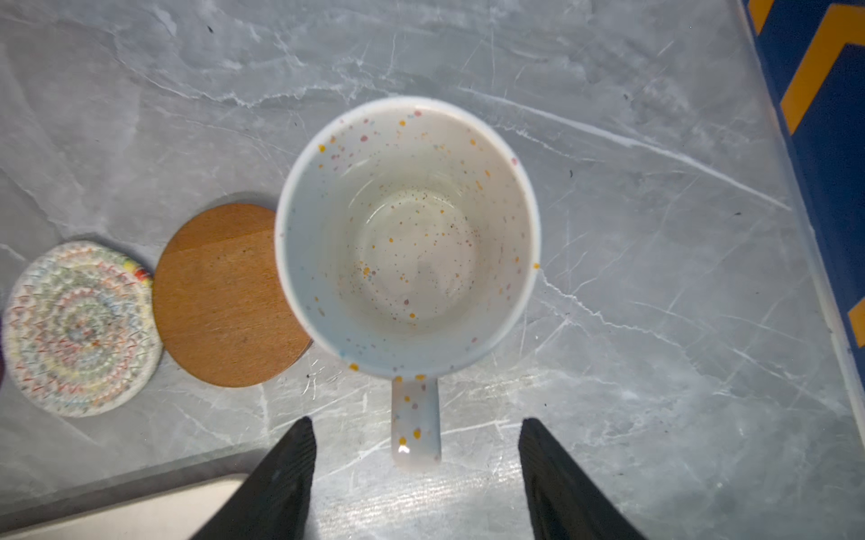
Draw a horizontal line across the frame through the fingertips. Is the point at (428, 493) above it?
No.

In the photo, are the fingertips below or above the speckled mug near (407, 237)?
Below.

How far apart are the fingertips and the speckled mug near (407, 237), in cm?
11.6 cm.

